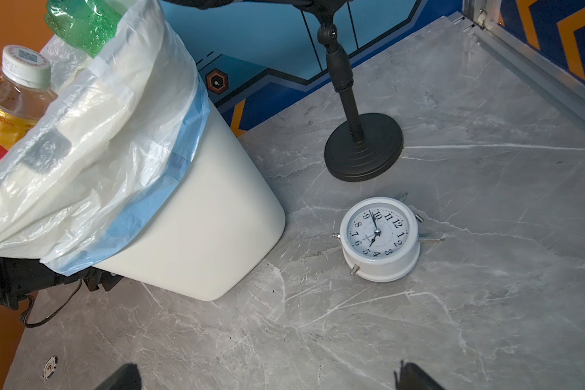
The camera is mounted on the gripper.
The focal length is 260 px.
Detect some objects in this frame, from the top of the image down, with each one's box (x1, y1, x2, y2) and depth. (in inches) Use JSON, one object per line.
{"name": "green plastic bottle", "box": [45, 0, 121, 57], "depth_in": 10.6}
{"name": "black microphone stand", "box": [295, 0, 403, 182], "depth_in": 15.1}
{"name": "white trash bin", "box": [95, 101, 285, 301], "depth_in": 11.7}
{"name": "white alarm clock", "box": [337, 197, 420, 282], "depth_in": 11.7}

